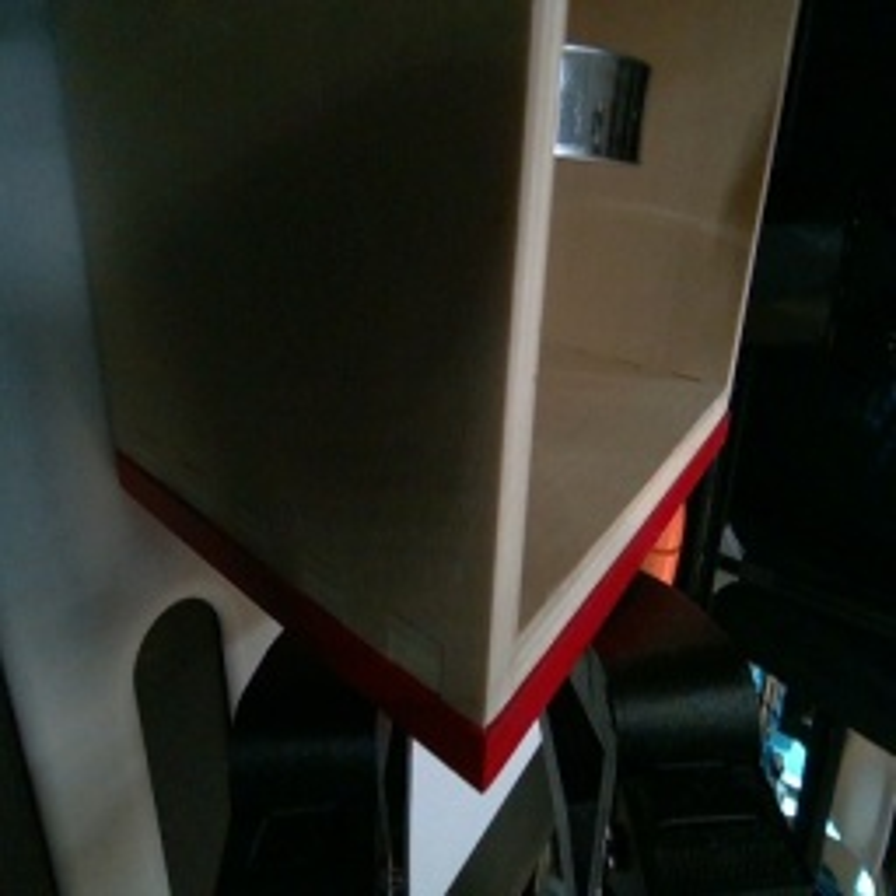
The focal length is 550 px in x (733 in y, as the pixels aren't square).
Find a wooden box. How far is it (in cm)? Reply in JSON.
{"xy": [418, 379], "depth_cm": 5.3}
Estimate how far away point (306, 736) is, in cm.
7.0
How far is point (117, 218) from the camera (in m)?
0.079
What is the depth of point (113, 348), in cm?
8.7
